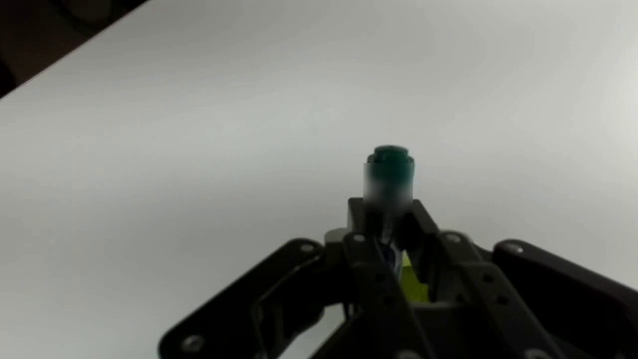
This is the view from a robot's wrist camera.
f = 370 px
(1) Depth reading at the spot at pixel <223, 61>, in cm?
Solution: 37.4 cm
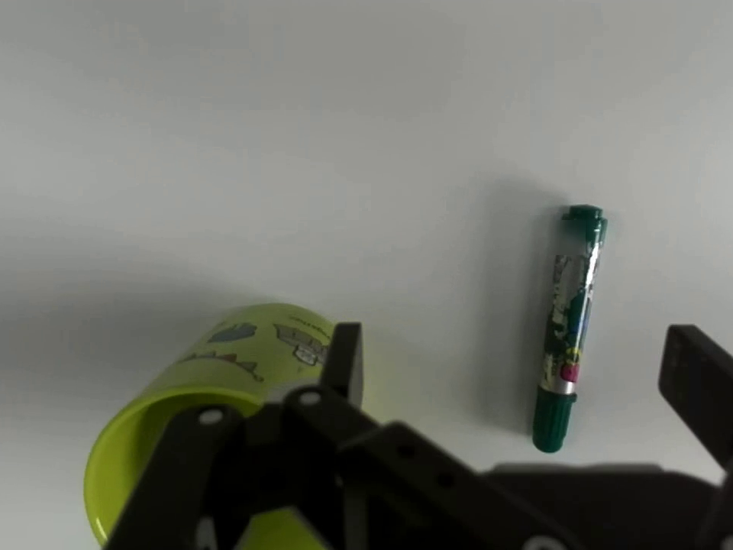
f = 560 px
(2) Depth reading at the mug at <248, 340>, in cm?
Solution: 21.8 cm
